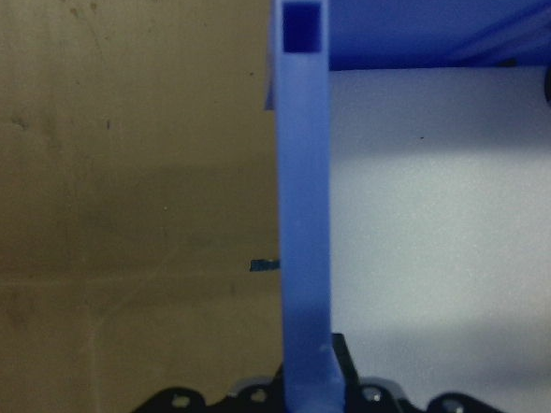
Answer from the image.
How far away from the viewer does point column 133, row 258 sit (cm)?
34.3 cm
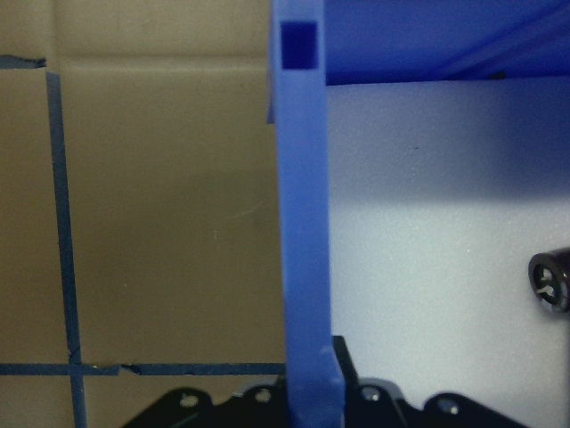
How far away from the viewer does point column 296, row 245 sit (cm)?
9.4 cm
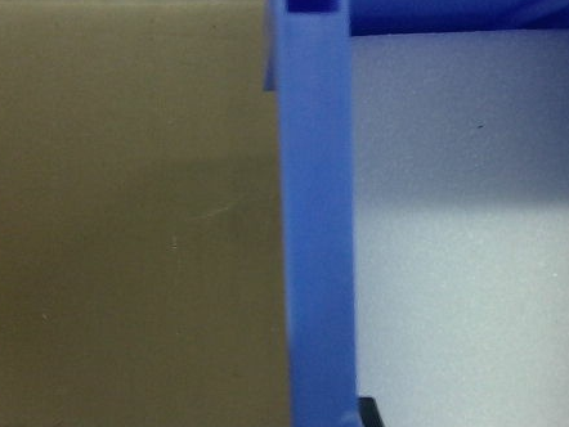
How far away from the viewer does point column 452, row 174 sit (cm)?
27.8 cm
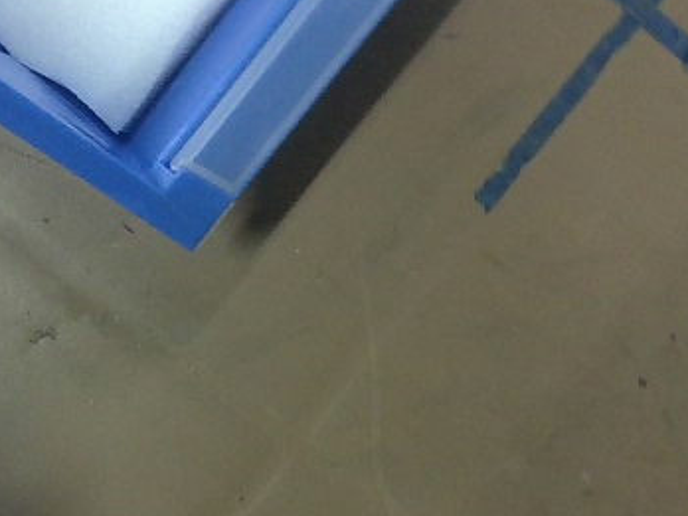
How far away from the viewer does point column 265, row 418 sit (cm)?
41.0 cm
